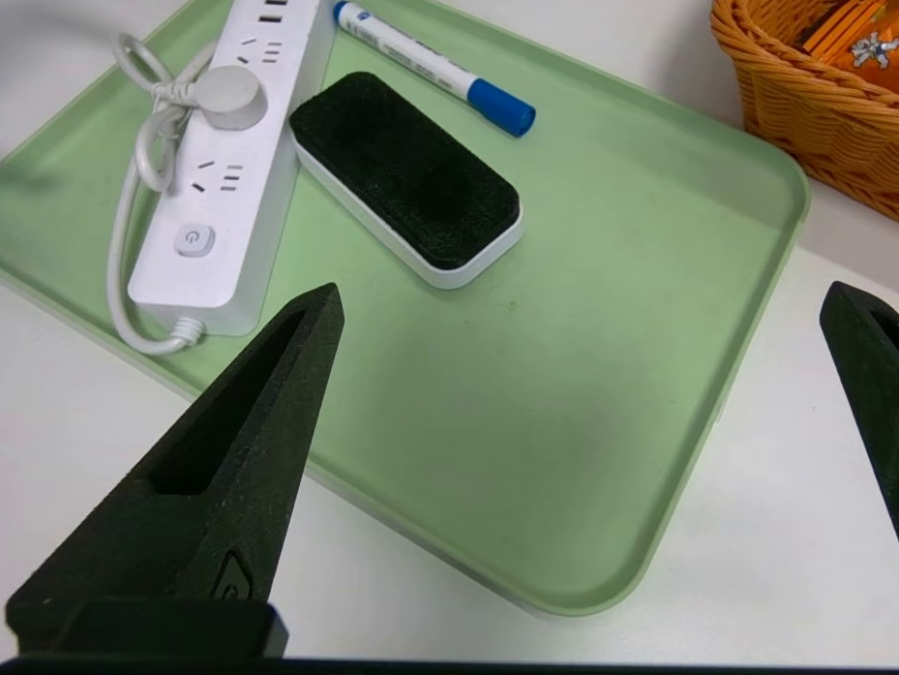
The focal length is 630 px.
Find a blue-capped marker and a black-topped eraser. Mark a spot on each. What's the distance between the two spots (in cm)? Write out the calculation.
Blue-capped marker: pixel (496, 105), depth ≈ 34.5 cm
Black-topped eraser: pixel (432, 201), depth ≈ 29.5 cm
Gap in the image plane ≈ 7.0 cm
Depth gap = 34.5 − 29.5 = 5.0 cm
Distance = √(gap in the image plane² + depth gap²) = √(7.0² + 5.0²) = 8.6 cm
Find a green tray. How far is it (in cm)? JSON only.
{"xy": [526, 390], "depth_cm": 29.3}
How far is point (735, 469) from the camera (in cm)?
28.2
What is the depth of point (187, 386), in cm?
28.4
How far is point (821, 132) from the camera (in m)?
0.305
